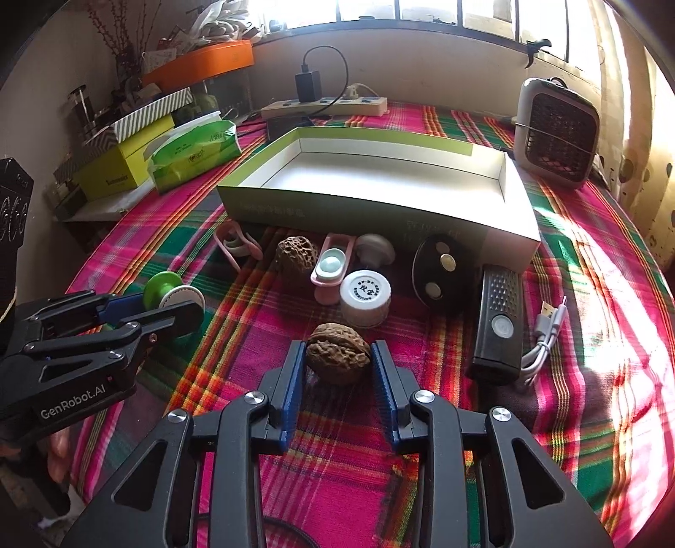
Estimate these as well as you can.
What's the depth to the black disc at pixel <437, 270>, in mm? Depth: 133 mm.
Checking: how far is the grey knob at pixel <373, 248> from my camera right now, in mm? Roughly 150 mm.
farther from camera: the tissue pack at pixel <194, 154> or the tray at pixel <511, 219>? The tissue pack is farther.
Give me the range from the camera to the pink clip at pixel <236, 247>. I need it in mm. Its depth is about 173 mm.
Which is nearer to us in this shot, the point at <411, 247> or the pink case at pixel <332, 268>? The pink case at pixel <332, 268> sits closer.
Using depth, how far is the tissue pack at pixel <194, 154> from the white cap at pixel <365, 295>, in mm? Around 313 mm.
Can you tell me which is farther away, the white cap at pixel <365, 295> or the walnut at pixel <338, 354>? Probably the white cap.
